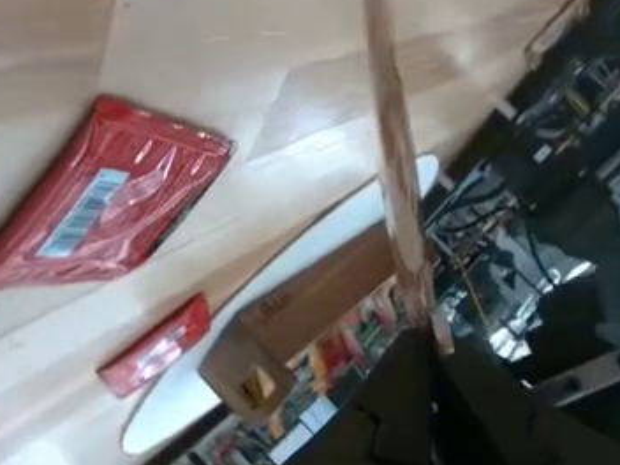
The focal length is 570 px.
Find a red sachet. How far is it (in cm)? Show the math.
Location: (177, 335)
Endpoints: (109, 387), (208, 311)
Size in the image = √((208 − 109)² + (387 − 311)²) = 125 px
Real size ≈ 6.3 cm
Distance = focal length × real size / size in the image = 570 × 6.3 / 125 = 28.7 cm
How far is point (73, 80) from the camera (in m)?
0.122
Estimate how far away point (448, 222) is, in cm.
67.2
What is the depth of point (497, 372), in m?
0.085
